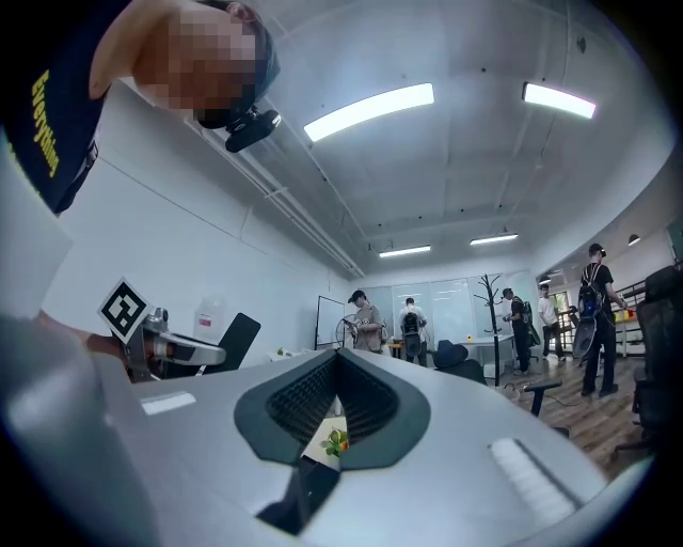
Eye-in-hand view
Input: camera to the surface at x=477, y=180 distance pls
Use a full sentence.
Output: The depth of the surface at x=477, y=180 is 240cm.
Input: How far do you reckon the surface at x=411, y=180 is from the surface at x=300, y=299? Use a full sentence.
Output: The vector from the surface at x=411, y=180 to the surface at x=300, y=299 has a length of 308cm.
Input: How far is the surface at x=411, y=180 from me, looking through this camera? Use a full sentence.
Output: The surface at x=411, y=180 lies at roughly 270cm from the camera.
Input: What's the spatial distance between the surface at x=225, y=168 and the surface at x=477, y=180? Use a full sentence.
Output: The surface at x=477, y=180 lies at a distance from the surface at x=225, y=168 of about 437cm.
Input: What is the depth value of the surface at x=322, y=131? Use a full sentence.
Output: The distance from the camera to the surface at x=322, y=131 is 122cm.
